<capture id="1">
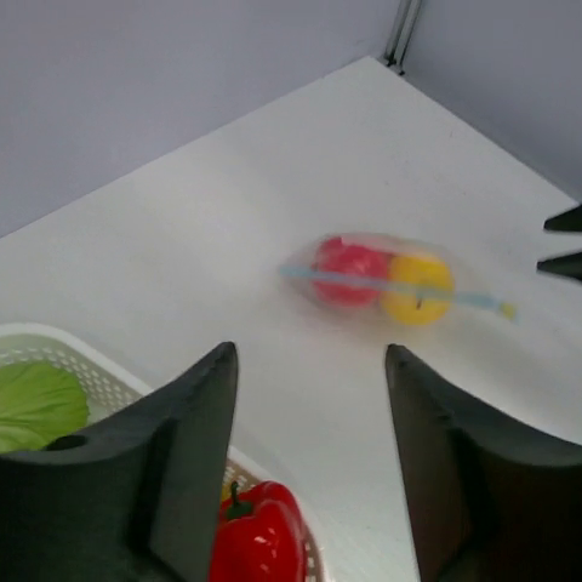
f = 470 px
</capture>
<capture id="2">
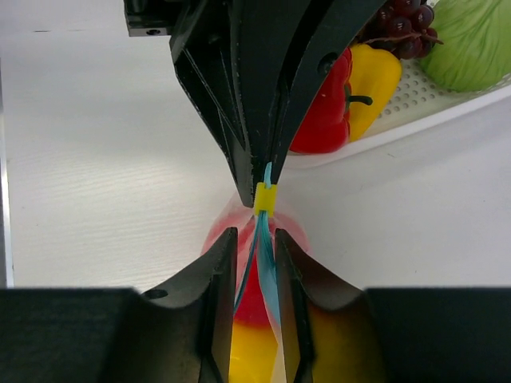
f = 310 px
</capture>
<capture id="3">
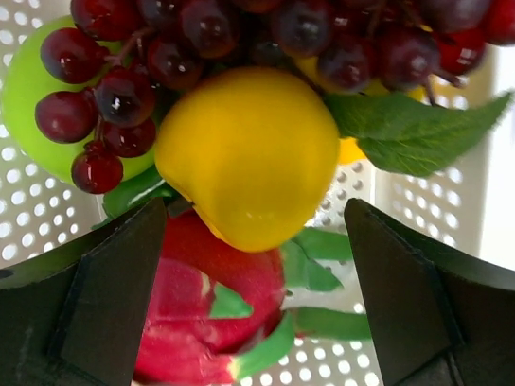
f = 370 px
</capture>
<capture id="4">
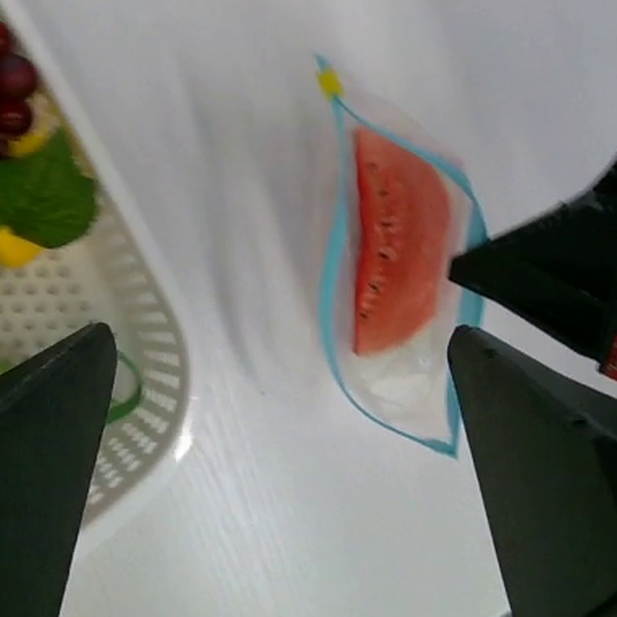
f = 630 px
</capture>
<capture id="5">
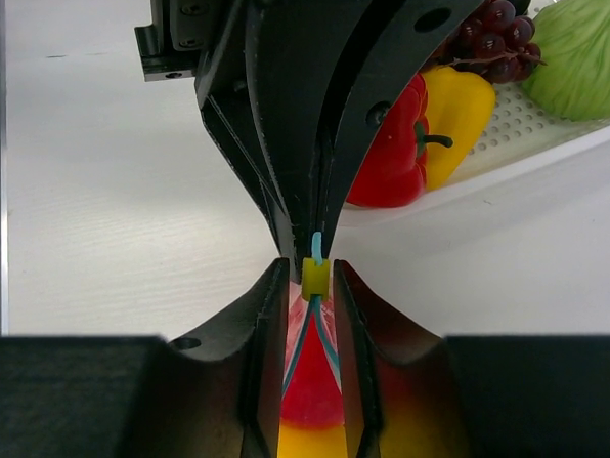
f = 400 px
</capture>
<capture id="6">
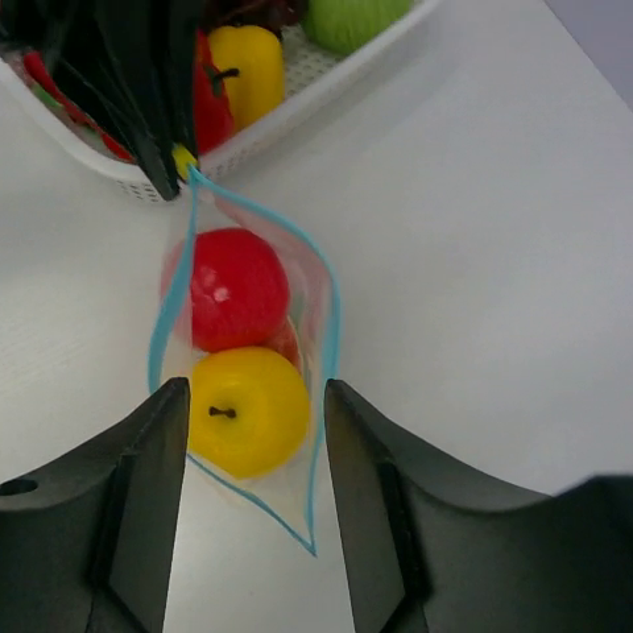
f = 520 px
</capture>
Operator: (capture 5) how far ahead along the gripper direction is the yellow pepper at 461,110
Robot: The along-axis distance from the fingertips to the yellow pepper at 461,110 works out to 15.2 cm.
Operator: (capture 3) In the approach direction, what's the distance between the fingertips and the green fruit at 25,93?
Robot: Projected onto the approach axis, the distance from the fingertips to the green fruit at 25,93 comes to 3.7 cm.
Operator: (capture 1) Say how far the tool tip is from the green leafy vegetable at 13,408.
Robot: Measured at the fingertips, my distance to the green leafy vegetable at 13,408 is 30.8 cm.
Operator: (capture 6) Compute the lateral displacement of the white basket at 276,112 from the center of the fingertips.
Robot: To line the gripper up with the white basket at 276,112, it needs to move 1.3 cm to the right.
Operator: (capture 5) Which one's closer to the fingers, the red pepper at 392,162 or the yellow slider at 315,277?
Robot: Considering the red pepper at 392,162 and the yellow slider at 315,277, the one nearest the gripper tips turns out to be the yellow slider.
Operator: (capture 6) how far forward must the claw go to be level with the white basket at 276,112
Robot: Counting only the direction the gripper points, the white basket at 276,112 is ahead of the jaw tips by 25.6 cm.
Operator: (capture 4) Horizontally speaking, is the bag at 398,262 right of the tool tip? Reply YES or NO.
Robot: YES
